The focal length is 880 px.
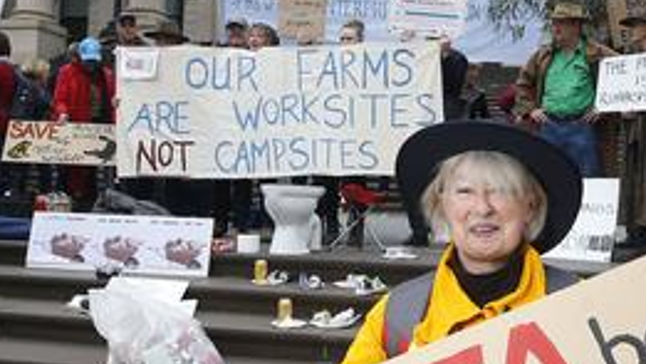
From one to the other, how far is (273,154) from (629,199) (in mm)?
2962

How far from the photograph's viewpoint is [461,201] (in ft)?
6.79

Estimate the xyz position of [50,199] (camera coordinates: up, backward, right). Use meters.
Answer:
(-0.19, -8.86, -2.55)

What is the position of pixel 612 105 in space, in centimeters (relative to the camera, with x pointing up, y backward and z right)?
(62, -700, 234)

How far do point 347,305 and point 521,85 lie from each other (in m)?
2.80

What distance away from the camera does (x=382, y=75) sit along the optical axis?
723 centimetres

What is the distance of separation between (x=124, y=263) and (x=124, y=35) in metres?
2.65

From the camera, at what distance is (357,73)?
7.27m

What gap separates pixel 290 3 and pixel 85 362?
18.6 ft

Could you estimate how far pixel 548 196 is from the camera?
7.10 feet

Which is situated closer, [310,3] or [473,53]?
[310,3]

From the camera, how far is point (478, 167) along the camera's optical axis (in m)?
2.10

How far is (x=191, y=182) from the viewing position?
8649 millimetres

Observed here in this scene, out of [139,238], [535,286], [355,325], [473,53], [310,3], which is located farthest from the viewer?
[473,53]

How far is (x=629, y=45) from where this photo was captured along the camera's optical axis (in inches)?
305

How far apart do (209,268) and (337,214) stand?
209 cm

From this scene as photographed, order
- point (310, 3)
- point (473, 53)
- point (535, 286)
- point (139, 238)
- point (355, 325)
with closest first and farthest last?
point (535, 286)
point (355, 325)
point (139, 238)
point (310, 3)
point (473, 53)

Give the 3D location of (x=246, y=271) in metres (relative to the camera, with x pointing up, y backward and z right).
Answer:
(-0.70, -7.00, -0.58)

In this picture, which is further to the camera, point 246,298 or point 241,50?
point 241,50

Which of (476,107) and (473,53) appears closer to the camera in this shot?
(476,107)

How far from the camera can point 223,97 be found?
25.0 feet

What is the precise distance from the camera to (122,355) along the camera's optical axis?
4801mm

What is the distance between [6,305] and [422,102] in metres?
3.43
